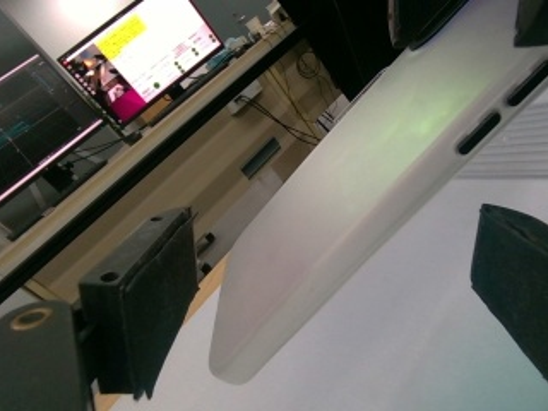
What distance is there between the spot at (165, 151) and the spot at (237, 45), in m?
0.934 meters
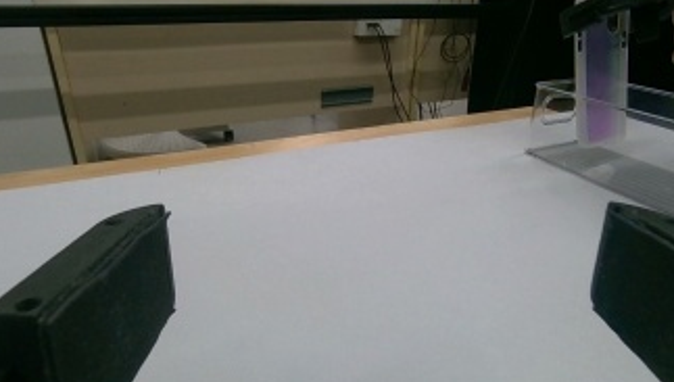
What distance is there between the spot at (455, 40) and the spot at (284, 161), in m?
1.491 meters
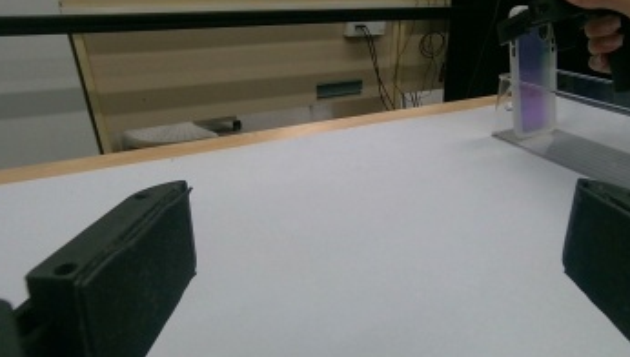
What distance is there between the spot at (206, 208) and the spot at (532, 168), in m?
0.316 meters
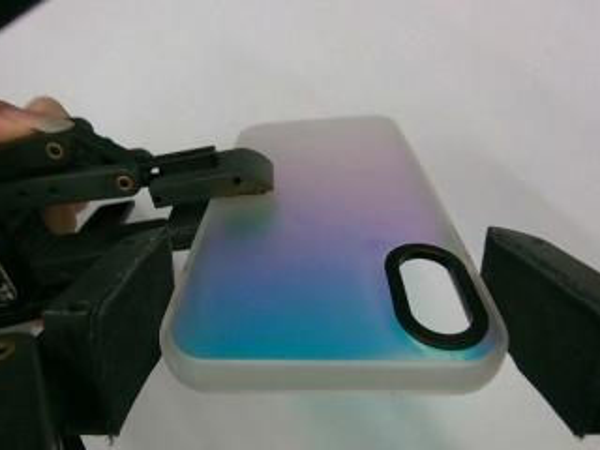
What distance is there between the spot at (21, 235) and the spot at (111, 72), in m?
0.254 meters
